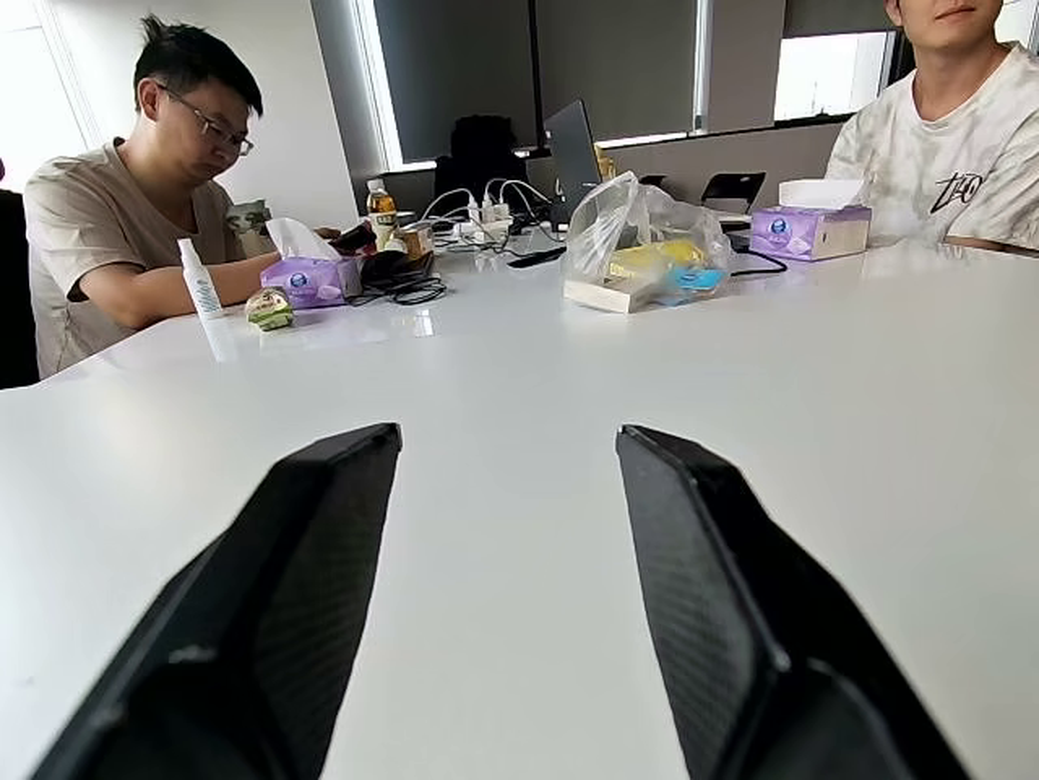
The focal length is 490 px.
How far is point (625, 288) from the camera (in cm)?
54.2
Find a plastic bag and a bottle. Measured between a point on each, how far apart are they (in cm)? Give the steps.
Plastic bag: at (633, 231), depth: about 54.8 cm
Bottle: at (197, 275), depth: about 73.4 cm
Difference in the image plane: about 60.9 cm
Depth difference = 73.4 - 54.8 = 18.6 cm
Total distance = sqrt(difference in the image plane^2 + depth difference^2) = sqrt(60.9^2 + 18.6^2) = 63.7 cm
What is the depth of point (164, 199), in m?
0.90
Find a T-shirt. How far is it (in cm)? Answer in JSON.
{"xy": [958, 174], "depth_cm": 80.8}
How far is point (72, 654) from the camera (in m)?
0.20
